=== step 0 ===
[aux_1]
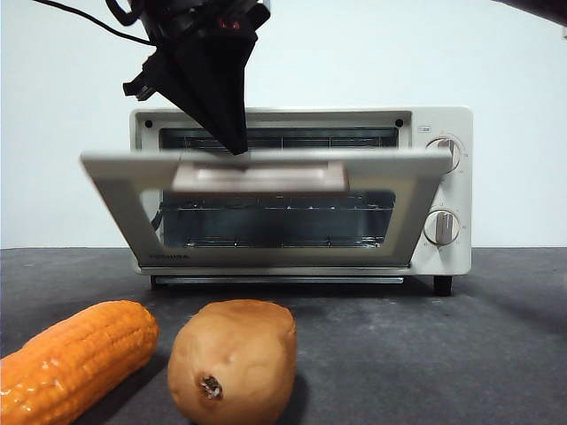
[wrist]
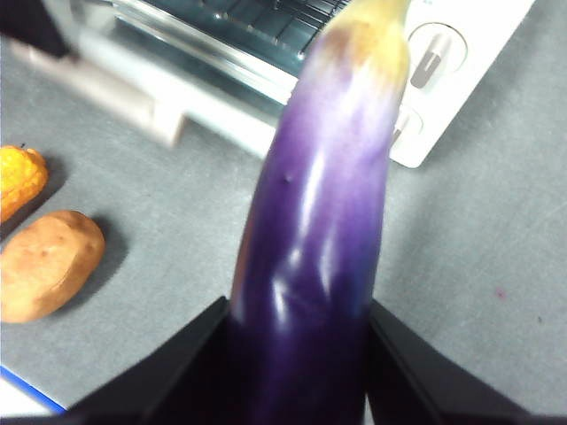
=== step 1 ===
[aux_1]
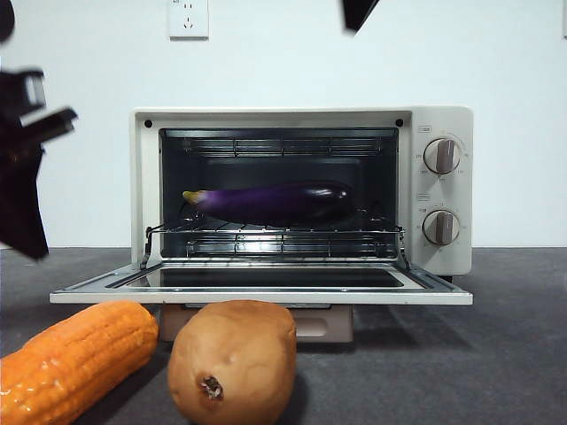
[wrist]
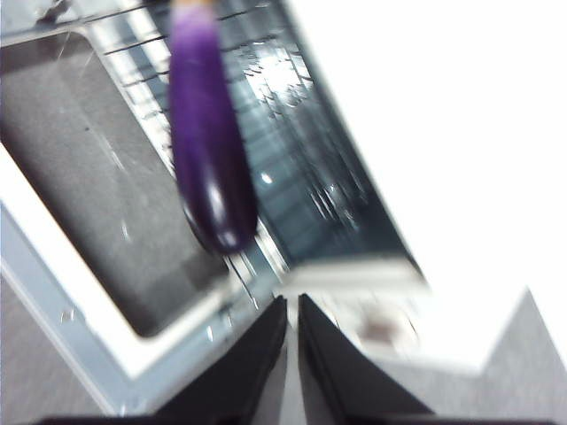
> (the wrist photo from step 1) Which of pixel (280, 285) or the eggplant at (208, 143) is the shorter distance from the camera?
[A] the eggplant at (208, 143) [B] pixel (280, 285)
A
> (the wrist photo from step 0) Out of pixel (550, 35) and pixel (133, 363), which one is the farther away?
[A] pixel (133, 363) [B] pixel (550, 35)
B
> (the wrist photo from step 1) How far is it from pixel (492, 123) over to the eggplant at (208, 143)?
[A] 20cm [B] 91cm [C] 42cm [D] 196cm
A
